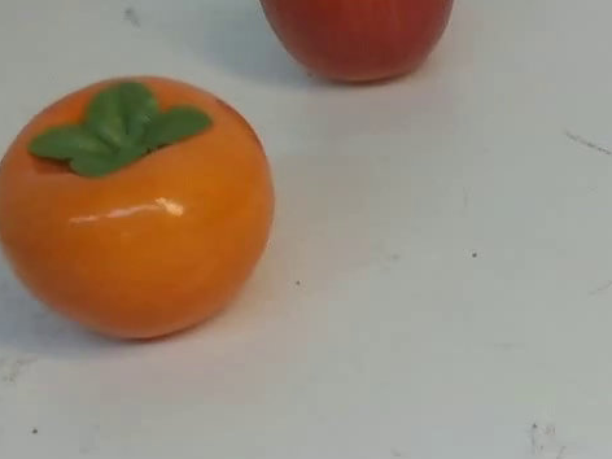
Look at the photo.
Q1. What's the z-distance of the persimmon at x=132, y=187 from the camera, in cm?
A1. 33.4 cm

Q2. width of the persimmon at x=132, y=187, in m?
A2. 0.080 m

